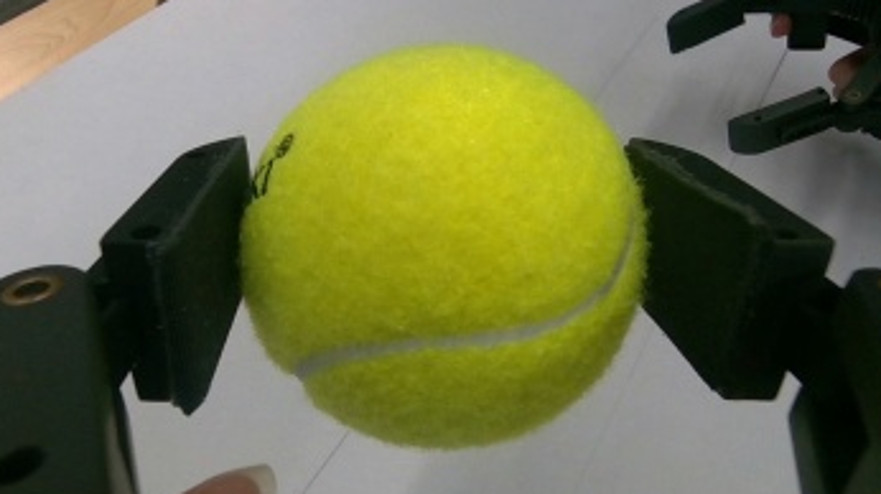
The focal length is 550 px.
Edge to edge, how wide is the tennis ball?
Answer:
6.9 cm.
